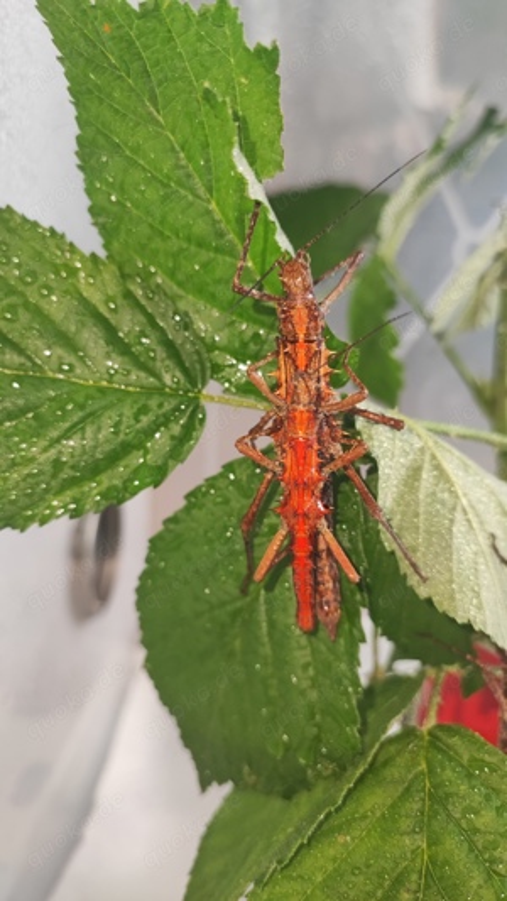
### For this image, determine the depth of the mating stick insect pair at x=308, y=440. Reply in plain English.
Somewhere near 24.7 centimeters.

### For this image, determine the depth of the green leaf at x=244, y=649. Reply in plain English.
Somewhere near 25.1 centimeters.

### What length does the mating stick insect pair at x=308, y=440 have? Reply in plain English.
8.1 centimeters or so.

### Any idea how wide the green leaf at x=244, y=649 is? Reply in plain English.
Around 4.0 centimeters, I'd say.

### In the real world, how wide is the mating stick insect pair at x=308, y=440? Reply in plain English.
About 3.1 centimeters across.

### Determine the length of the green leaf at x=244, y=649. Reply in plain English.
close to 5.8 centimeters

